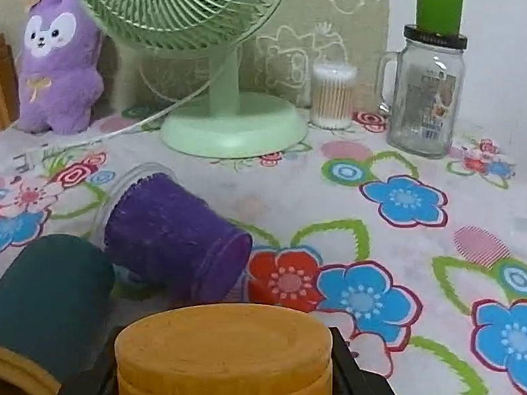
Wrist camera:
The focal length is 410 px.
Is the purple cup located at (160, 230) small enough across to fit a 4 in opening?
Yes.
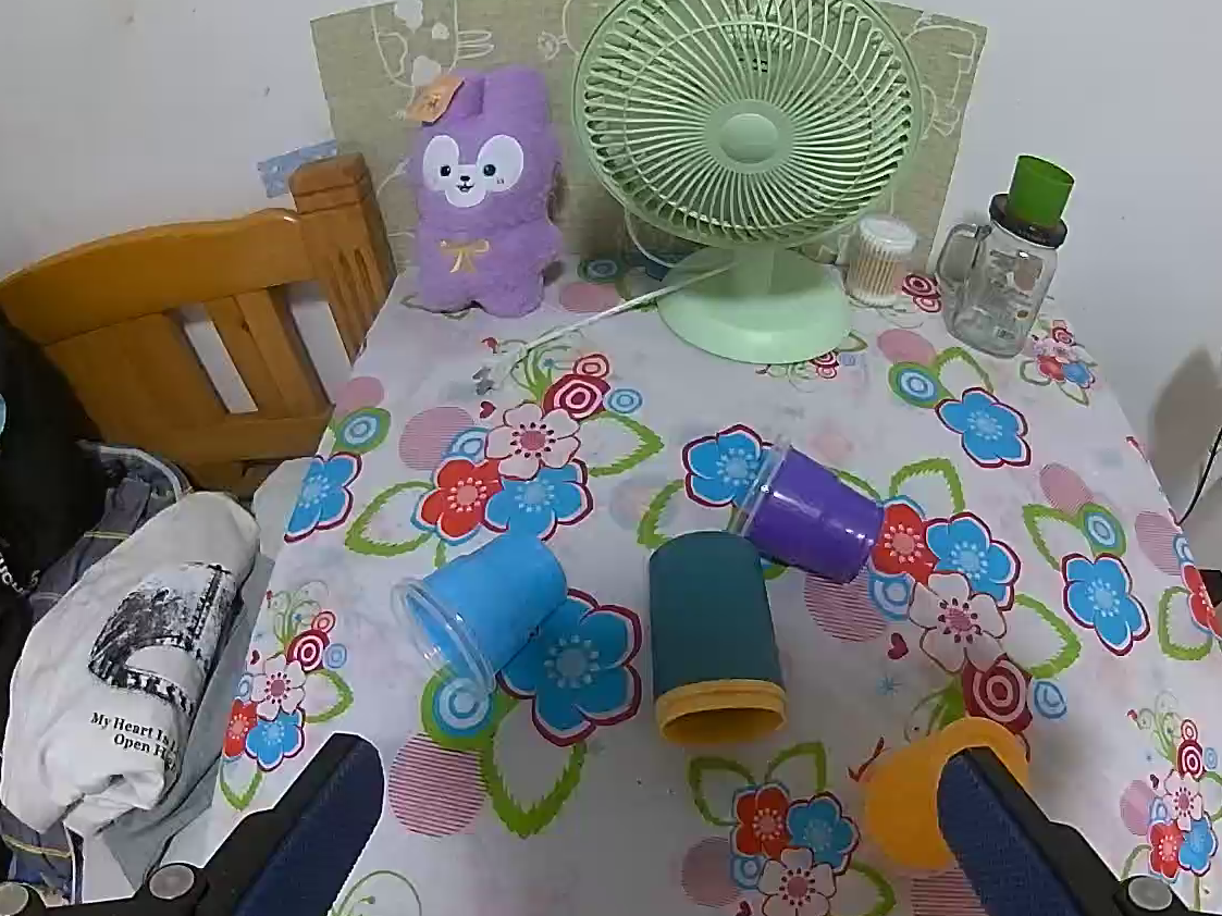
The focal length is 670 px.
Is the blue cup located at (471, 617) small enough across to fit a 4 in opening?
Yes.
